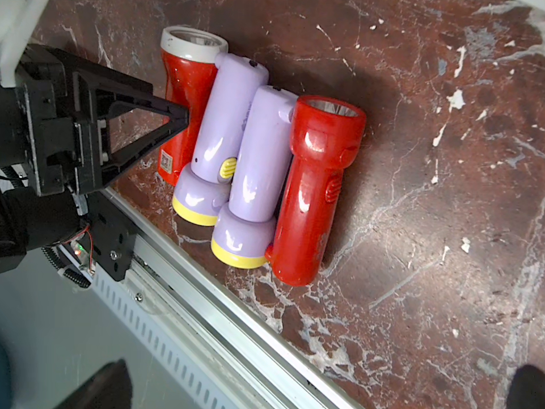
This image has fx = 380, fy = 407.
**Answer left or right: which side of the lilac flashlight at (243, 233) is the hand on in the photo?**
right

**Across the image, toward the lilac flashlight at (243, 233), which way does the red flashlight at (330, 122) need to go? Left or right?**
left

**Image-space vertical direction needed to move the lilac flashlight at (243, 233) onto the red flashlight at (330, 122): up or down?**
up

